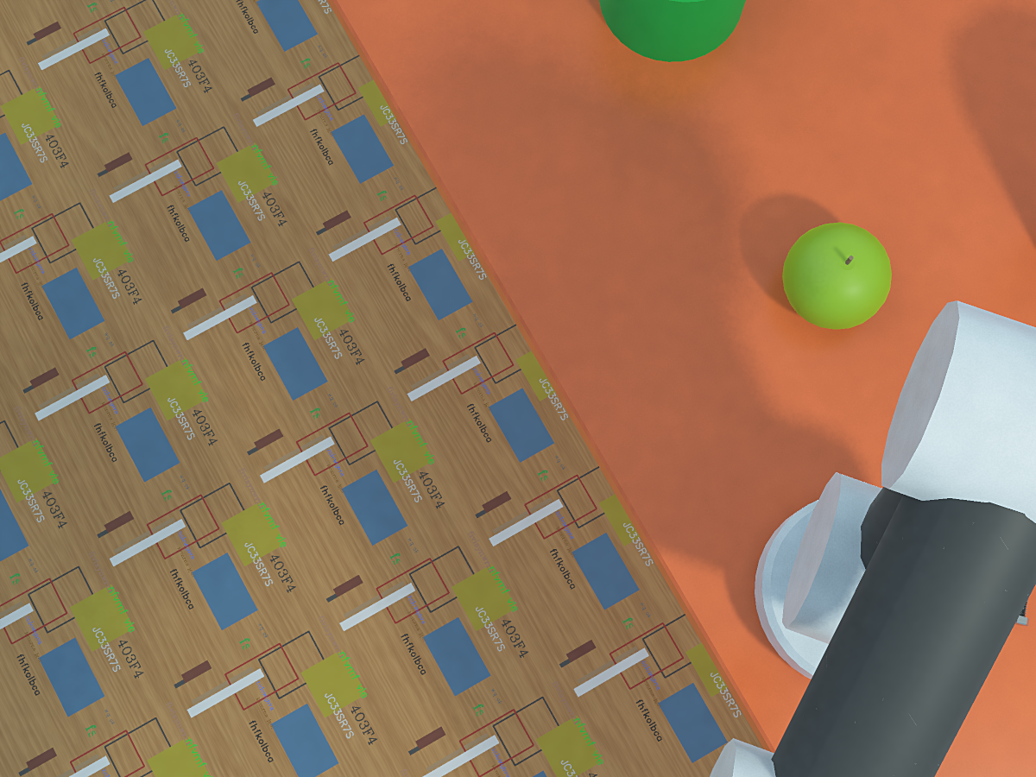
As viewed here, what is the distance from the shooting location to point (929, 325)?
0.893 meters

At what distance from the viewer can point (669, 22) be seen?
0.872 meters

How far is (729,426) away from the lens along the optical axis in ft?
2.893

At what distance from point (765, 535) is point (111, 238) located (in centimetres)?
91.8

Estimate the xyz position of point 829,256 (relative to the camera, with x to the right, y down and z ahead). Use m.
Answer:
(0.175, -0.074, 0.843)

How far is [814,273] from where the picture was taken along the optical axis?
845 millimetres

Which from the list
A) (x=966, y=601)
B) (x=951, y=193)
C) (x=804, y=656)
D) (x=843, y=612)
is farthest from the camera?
(x=951, y=193)

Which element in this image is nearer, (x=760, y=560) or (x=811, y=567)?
(x=811, y=567)

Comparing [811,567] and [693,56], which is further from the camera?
[693,56]

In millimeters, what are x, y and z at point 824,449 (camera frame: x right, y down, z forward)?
(180, 36, 879)

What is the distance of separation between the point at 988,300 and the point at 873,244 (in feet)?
0.317

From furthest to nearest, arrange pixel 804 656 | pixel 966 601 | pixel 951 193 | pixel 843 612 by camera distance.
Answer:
pixel 951 193, pixel 804 656, pixel 843 612, pixel 966 601

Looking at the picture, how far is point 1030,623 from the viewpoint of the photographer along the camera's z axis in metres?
0.859

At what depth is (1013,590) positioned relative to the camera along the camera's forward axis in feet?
1.978

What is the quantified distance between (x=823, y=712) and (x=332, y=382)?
37.74 inches

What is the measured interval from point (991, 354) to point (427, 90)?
448mm

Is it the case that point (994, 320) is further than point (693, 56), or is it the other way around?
point (693, 56)

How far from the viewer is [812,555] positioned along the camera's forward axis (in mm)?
744

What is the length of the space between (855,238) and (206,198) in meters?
0.887

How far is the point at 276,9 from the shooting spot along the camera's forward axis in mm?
1600

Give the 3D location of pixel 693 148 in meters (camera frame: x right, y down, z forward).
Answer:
(0.107, -0.146, 0.915)

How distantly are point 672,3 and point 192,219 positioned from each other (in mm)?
828

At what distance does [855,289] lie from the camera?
84.2 centimetres
